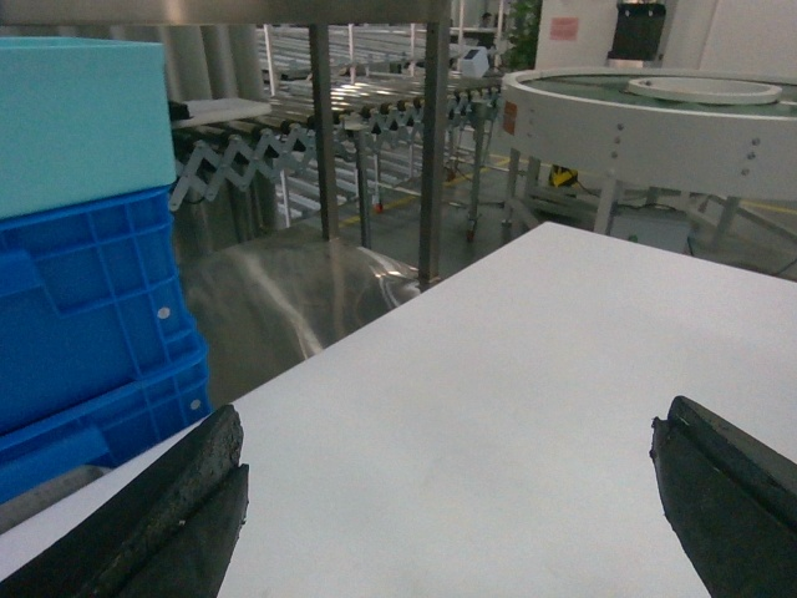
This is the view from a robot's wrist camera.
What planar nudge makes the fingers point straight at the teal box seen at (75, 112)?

The offset is 234 millimetres left and 16 millimetres up.

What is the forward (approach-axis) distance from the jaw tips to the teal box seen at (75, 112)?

285 millimetres along the approach axis.

